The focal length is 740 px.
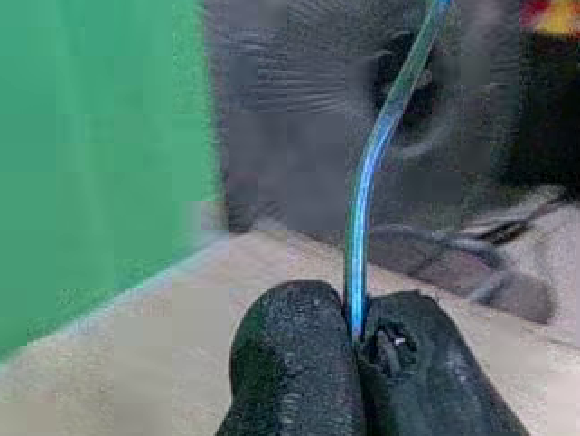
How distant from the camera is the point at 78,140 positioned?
34.4 cm

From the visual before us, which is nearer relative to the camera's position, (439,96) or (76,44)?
(76,44)

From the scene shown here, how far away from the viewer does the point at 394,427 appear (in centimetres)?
6.7

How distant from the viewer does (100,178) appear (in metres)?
0.360

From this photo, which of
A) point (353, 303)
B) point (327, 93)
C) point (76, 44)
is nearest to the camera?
point (353, 303)

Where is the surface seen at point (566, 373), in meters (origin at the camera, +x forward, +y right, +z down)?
(0.329, 0.125, 0.071)

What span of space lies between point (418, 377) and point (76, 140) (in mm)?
299

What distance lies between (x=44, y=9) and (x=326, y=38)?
33.3 centimetres

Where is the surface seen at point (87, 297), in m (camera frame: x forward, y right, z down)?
(0.379, -0.105, 0.041)

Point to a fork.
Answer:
(412, 62)

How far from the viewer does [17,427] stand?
31.8 centimetres

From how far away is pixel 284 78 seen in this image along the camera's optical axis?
59.9 cm

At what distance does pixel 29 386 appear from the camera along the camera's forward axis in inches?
13.40

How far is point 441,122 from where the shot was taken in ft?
2.345

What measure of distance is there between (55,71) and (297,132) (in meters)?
0.313

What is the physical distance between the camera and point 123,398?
0.331 metres

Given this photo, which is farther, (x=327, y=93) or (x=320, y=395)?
(x=327, y=93)

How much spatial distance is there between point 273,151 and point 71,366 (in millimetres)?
304
